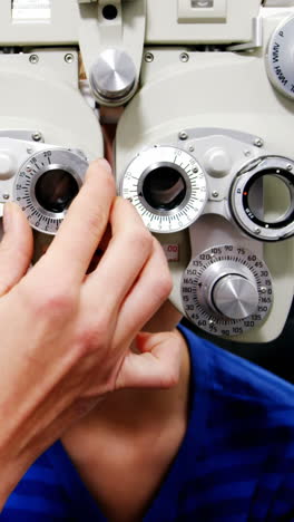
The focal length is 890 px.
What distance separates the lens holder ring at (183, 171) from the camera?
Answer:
20.8 inches
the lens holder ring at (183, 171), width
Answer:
2.0 inches
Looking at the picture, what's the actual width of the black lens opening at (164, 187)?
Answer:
1.1 inches
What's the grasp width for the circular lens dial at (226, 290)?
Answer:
2.2 inches
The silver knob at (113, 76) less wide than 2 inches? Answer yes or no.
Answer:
yes
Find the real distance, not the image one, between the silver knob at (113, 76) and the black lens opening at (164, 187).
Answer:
2.9 inches
